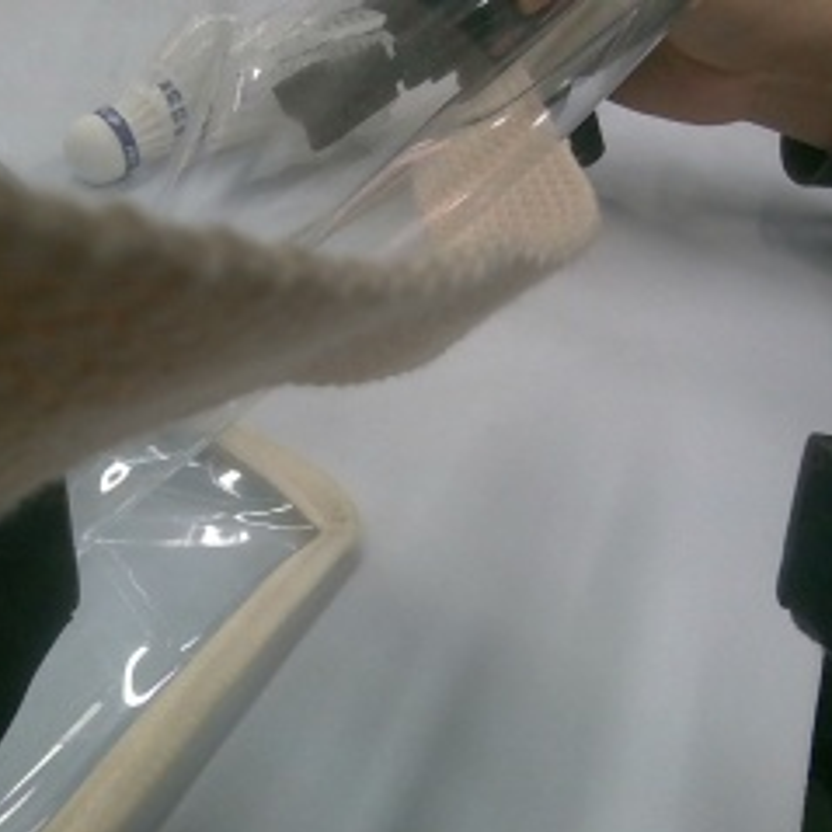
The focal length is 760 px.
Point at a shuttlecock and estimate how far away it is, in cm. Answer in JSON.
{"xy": [123, 134], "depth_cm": 27.9}
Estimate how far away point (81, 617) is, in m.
0.155
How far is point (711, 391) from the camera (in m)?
0.258
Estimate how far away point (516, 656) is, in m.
0.171
